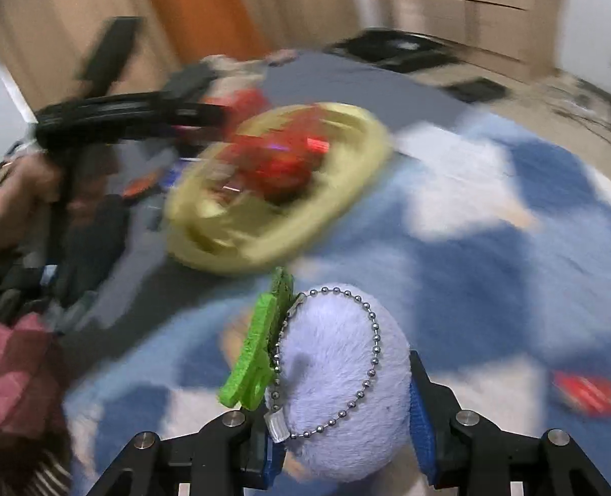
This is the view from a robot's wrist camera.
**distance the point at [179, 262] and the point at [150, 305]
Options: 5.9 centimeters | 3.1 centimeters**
5.9 centimeters

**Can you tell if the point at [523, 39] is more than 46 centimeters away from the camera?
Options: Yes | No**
Yes

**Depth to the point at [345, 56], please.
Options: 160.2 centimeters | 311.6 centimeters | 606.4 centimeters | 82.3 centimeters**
160.2 centimeters

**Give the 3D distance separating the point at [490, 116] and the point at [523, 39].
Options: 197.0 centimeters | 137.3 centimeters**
137.3 centimeters

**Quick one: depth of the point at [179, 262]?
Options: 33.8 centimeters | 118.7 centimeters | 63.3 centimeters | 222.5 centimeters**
33.8 centimeters

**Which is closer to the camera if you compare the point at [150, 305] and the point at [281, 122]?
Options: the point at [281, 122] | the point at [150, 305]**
the point at [150, 305]

